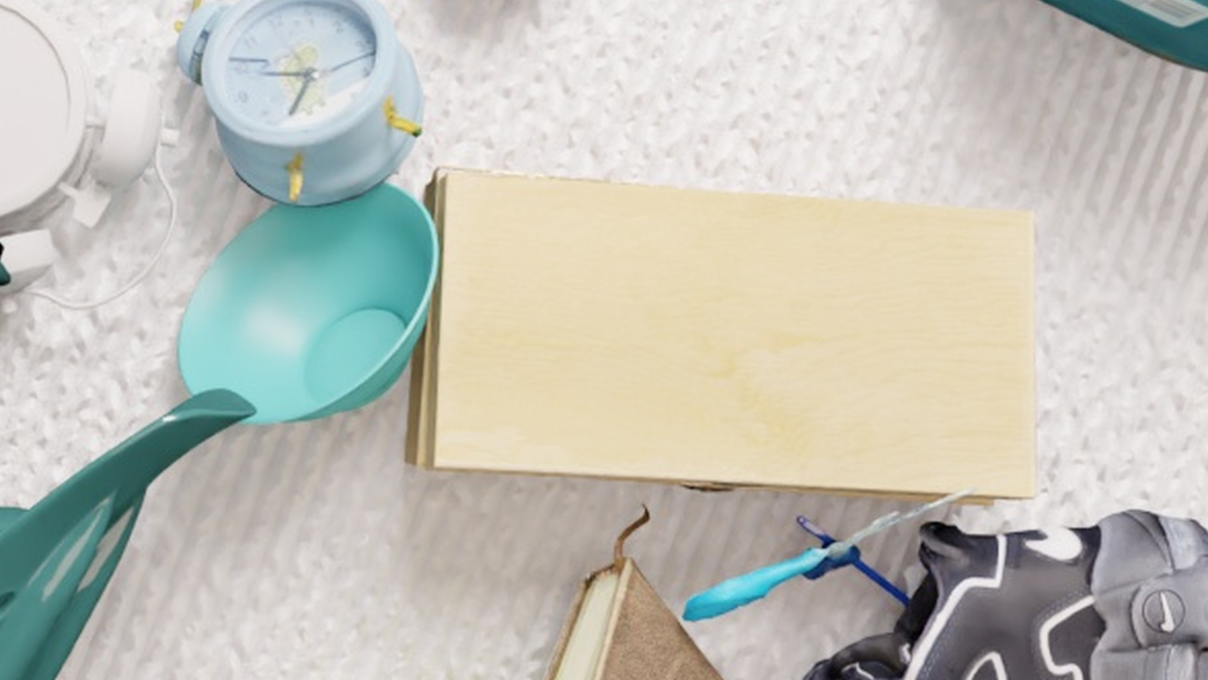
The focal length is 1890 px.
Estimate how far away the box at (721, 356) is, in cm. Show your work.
Edges: (425, 324), (1036, 364)
True size ≈ 25.5 cm
Apparent size = √((1036 - 425)² + (364 - 324)²) = 612 px
Distance from the camera = focal length · true size / apparent size = 1890 · 25.5 / 612 = 78.8 cm
